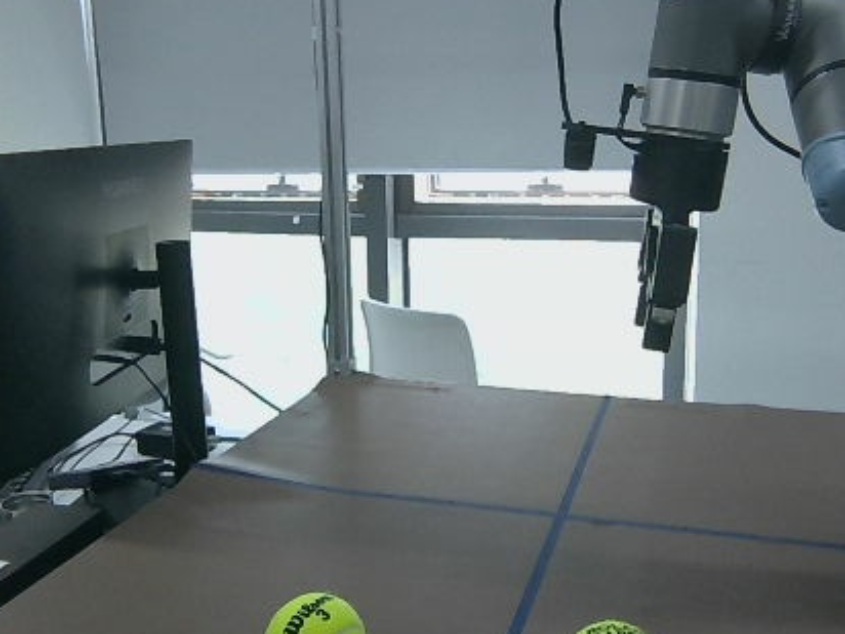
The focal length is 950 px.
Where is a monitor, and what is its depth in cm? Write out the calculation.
Position in the image: (87, 333)
Edge pixels: (76, 149), (91, 427)
Span in pixels = sqrt((91 - 76)**2 + (427 - 149)**2) = 278 px
Real span ~ 30.6 cm
Depth = focal length * real span / span in pixels = 950 * 30.6 / 278 = 104.6 cm
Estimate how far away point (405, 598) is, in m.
0.791
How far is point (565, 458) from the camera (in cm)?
115.9
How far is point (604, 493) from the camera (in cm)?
104.8
